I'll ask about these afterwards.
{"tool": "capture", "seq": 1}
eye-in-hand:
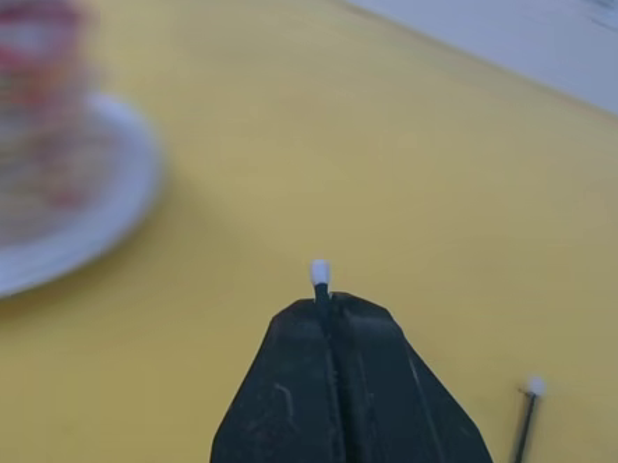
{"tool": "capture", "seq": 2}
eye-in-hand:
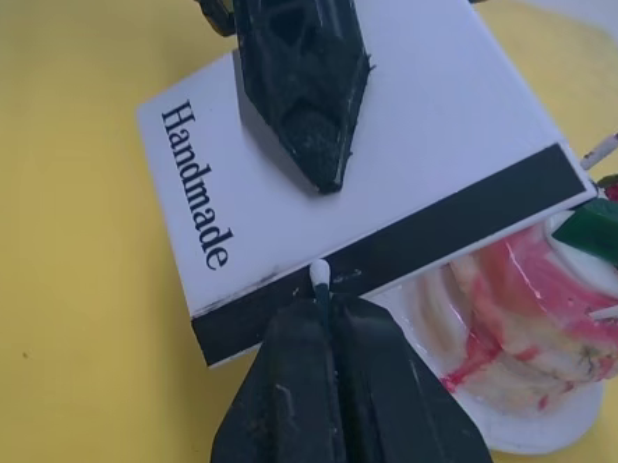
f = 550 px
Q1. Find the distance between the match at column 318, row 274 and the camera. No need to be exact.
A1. 11 centimetres.

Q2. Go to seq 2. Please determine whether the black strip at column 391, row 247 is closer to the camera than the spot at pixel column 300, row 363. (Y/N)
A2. N.

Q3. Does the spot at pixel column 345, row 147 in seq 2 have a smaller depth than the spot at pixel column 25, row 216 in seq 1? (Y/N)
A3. Y.

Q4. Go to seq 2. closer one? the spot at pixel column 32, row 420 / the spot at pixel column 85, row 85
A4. The spot at pixel column 32, row 420.

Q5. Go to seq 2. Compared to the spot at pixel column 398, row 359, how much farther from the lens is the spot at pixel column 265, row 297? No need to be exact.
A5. 4 centimetres.

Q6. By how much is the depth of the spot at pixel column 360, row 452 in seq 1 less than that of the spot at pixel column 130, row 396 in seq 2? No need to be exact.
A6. 11 centimetres.

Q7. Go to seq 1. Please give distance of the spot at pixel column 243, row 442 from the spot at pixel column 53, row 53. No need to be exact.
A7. 12 centimetres.

